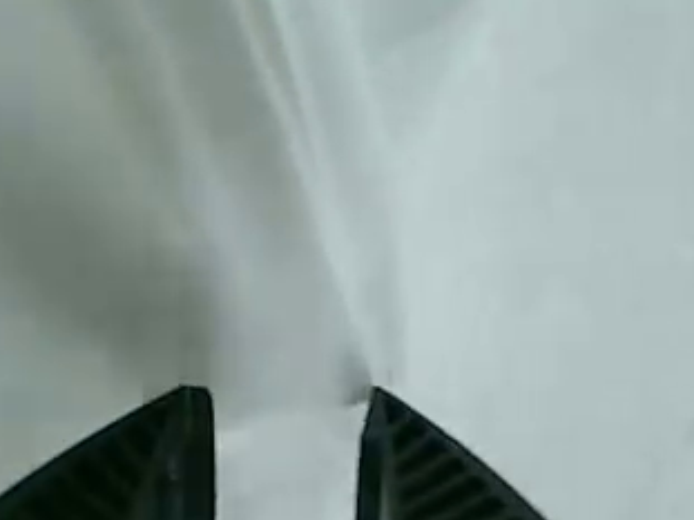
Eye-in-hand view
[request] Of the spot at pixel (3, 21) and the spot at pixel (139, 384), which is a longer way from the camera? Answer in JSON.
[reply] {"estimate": "spot at pixel (139, 384)"}
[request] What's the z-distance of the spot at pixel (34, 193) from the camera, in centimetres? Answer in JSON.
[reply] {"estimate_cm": 14.2}
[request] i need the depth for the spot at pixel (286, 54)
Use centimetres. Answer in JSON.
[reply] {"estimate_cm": 13.4}
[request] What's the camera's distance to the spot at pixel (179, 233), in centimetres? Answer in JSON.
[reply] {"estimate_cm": 14.4}
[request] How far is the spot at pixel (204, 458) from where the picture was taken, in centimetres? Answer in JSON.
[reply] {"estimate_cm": 12.9}
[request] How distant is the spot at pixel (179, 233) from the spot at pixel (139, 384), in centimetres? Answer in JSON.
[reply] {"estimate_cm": 2.7}
